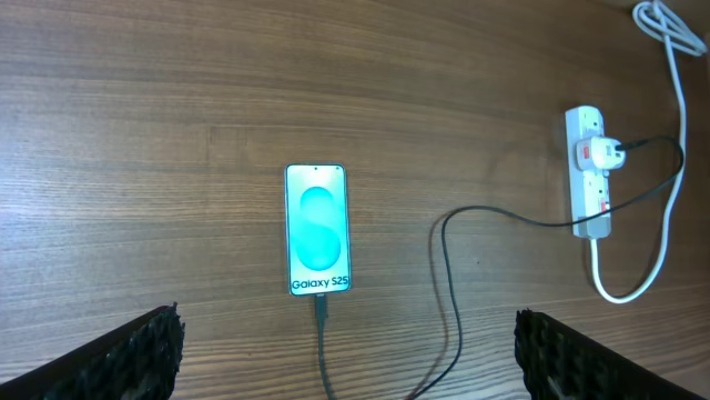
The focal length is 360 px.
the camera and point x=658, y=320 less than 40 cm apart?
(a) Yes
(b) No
b
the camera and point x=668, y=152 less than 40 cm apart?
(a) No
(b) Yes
a
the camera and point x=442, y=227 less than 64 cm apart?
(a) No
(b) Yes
b
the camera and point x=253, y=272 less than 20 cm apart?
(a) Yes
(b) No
b
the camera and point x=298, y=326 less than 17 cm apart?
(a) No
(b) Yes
a
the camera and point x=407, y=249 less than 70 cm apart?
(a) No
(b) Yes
b
